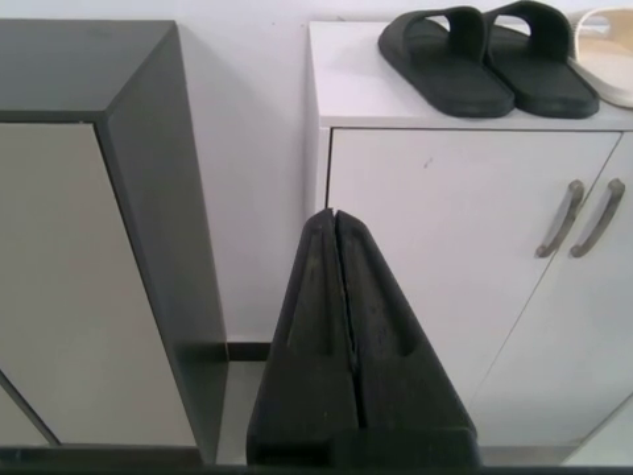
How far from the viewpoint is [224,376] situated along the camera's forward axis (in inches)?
42.19

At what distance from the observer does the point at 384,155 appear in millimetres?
418

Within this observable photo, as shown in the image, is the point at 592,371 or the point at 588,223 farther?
the point at 592,371

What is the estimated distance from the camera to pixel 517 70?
45.4 cm

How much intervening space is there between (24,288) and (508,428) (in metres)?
0.87

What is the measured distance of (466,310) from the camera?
59.0cm

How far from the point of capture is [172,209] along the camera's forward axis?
1.937 feet

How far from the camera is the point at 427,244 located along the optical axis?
19.79 inches

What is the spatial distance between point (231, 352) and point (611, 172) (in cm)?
94.2

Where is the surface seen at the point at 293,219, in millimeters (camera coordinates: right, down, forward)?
(-47, -34, 858)

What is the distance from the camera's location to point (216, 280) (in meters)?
0.95

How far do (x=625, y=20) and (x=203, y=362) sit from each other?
809 millimetres

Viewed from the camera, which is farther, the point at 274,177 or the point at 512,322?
the point at 274,177

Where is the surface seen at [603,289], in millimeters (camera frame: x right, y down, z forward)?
(378, 69, 578)

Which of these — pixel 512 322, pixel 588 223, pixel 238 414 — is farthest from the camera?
pixel 238 414

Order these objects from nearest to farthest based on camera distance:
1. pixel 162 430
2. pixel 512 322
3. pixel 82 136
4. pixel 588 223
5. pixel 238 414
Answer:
pixel 82 136 → pixel 588 223 → pixel 512 322 → pixel 162 430 → pixel 238 414

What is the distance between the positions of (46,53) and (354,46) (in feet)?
1.19

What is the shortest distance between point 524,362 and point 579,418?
27.4 centimetres

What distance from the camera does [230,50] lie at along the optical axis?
651 mm

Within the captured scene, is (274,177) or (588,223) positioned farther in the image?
(274,177)

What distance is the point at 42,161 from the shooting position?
39.7cm

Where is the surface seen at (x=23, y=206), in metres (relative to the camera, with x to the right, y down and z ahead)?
(-0.304, -0.032, 0.430)
